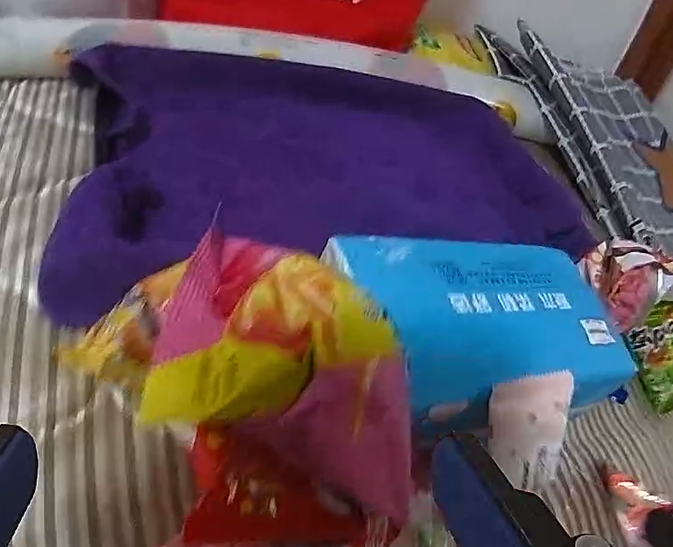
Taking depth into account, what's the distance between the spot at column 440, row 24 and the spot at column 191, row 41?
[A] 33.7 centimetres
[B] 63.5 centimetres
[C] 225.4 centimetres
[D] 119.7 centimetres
[A] 33.7 centimetres
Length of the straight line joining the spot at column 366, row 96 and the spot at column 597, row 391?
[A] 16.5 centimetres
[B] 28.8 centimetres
[B] 28.8 centimetres
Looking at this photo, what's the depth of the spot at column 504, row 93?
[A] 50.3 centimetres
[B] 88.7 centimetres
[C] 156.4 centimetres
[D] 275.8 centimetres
[A] 50.3 centimetres
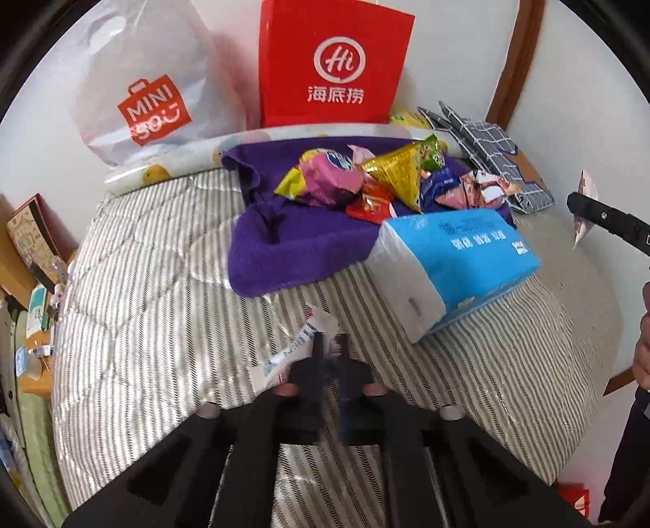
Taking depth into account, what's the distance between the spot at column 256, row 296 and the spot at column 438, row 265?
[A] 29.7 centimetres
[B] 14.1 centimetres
[B] 14.1 centimetres
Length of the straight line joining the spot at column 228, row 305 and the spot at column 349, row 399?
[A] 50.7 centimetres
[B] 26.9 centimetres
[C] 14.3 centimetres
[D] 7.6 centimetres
[C] 14.3 centimetres
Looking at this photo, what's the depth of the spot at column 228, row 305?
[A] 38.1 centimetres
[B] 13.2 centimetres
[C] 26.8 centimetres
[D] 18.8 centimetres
[D] 18.8 centimetres
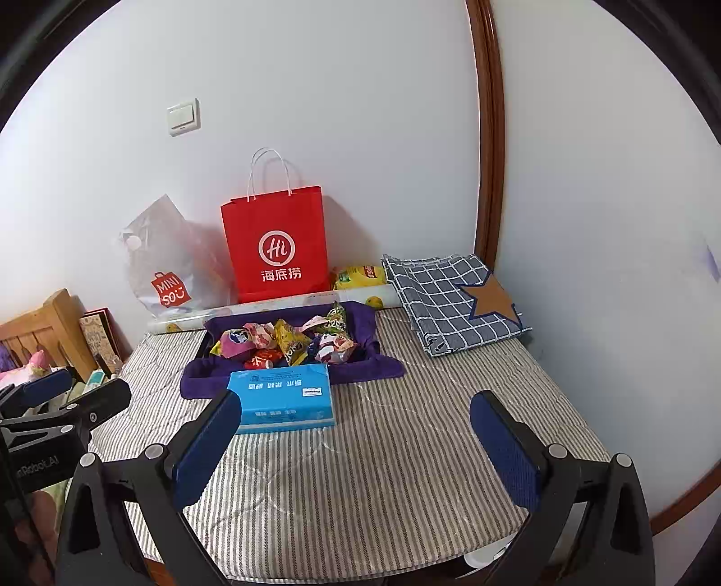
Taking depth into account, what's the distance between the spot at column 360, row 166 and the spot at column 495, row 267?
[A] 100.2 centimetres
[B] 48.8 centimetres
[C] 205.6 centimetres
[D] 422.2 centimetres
[B] 48.8 centimetres
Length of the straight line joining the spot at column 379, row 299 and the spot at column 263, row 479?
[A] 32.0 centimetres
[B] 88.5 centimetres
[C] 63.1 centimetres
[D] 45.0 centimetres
[D] 45.0 centimetres
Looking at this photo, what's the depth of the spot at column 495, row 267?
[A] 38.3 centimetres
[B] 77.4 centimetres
[B] 77.4 centimetres
